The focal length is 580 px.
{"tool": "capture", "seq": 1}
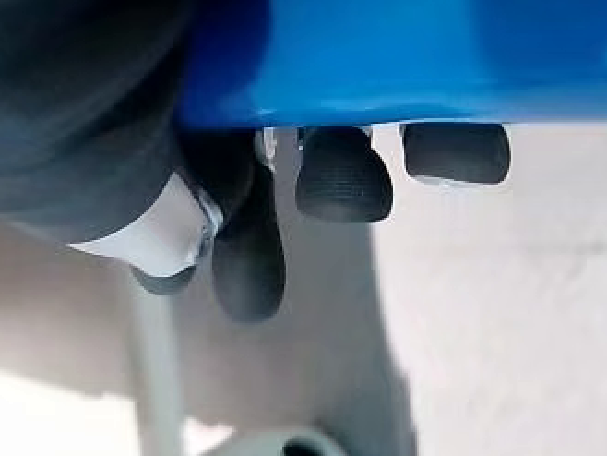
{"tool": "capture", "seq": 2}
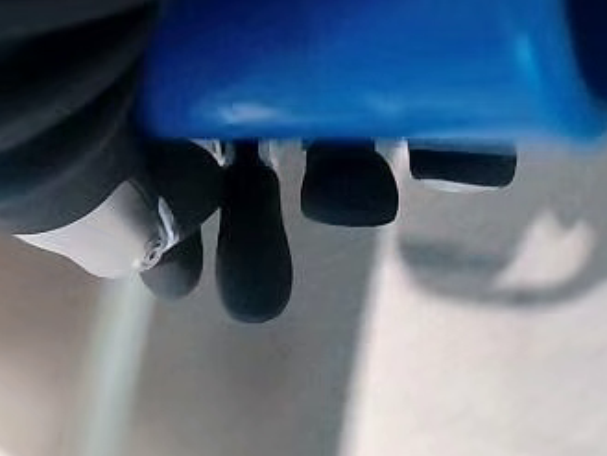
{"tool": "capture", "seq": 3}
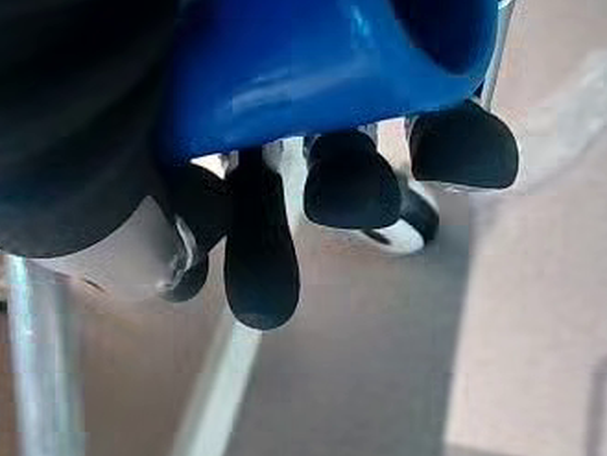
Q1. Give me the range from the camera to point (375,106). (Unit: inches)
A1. ~3.0 inches

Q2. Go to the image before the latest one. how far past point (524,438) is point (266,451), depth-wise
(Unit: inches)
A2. ~4.3 inches

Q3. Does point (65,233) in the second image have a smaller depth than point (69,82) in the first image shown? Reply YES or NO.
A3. NO

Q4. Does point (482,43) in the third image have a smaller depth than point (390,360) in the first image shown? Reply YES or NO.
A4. YES

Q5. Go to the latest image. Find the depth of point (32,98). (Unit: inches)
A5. ~2.4 inches

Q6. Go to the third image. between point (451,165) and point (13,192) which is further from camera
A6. Point (451,165)

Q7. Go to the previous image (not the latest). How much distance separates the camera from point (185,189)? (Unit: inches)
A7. ~4.6 inches

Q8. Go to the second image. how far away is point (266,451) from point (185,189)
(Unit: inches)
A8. ~18.1 inches

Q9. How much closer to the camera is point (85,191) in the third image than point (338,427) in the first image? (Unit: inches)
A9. 19.6 inches

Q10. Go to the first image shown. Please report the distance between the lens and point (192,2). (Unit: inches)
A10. ~3.2 inches

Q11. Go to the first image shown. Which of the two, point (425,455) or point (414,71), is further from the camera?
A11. Point (425,455)

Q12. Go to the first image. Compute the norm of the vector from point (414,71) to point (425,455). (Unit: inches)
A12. ~20.3 inches

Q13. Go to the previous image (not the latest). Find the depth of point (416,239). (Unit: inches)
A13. ~19.7 inches

